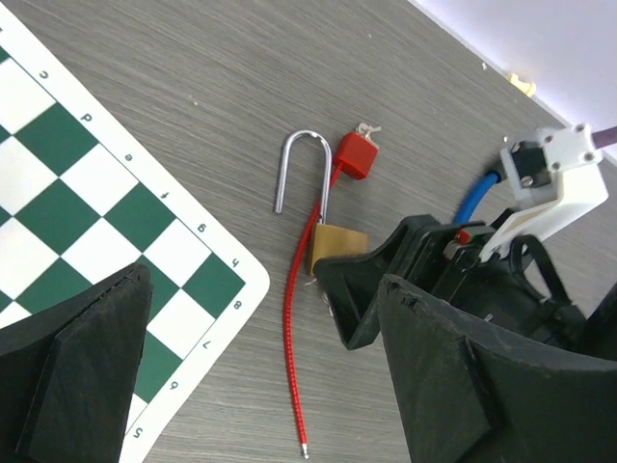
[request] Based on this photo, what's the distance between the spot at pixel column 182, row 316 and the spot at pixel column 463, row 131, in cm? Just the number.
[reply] 37.9
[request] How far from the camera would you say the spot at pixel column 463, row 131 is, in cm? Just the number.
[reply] 49.5
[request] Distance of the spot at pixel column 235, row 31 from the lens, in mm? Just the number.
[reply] 347
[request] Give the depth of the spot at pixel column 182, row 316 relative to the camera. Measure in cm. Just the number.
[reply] 29.7
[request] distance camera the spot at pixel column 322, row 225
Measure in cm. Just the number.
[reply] 35.6
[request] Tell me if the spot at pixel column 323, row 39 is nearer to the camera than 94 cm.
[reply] Yes
